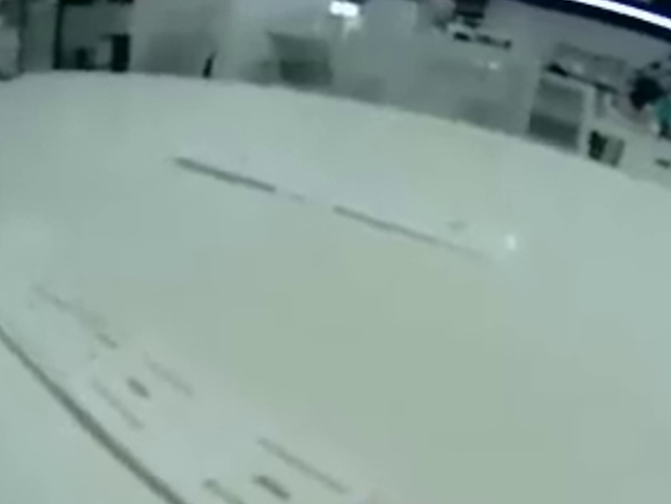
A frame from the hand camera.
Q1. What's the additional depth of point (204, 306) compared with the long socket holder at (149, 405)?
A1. 2.4 inches

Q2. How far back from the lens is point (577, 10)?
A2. 172.7 inches

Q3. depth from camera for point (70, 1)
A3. 169.2 inches

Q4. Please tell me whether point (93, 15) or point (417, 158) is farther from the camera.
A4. point (93, 15)

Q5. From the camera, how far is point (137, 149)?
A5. 18.0 inches

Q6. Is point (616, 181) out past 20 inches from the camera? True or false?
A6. true

